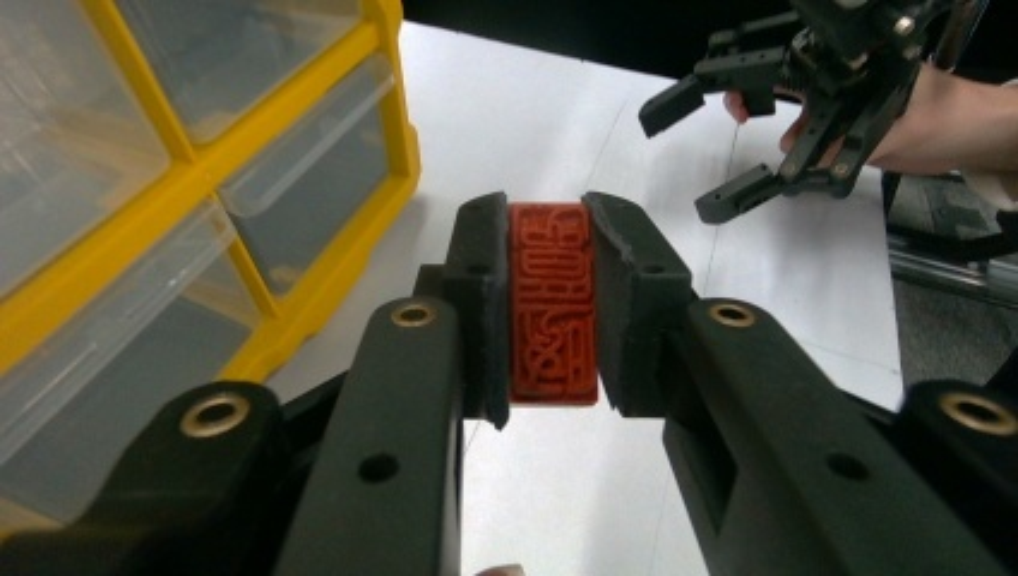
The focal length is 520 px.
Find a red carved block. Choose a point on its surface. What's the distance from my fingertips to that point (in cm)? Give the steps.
Where the fingertips would meet: pixel (532, 265), depth ≈ 10.8 cm
Red carved block: pixel (553, 308), depth ≈ 10.4 cm
Ahead = object depth - fingertip depth = 10.4 - 10.8 = -0.4 cm
Right of the fingertips ≈ 0.4 cm
Down from the fingertips ≈ 0.9 cm
Distance = sqrt(ahead^2 + right^2 + down^2) = sqrt((-0.4)^2 + 0.4^2 + 0.9^2) = 1.1 cm
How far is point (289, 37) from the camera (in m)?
0.218
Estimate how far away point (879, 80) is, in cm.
25.9
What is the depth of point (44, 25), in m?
0.138
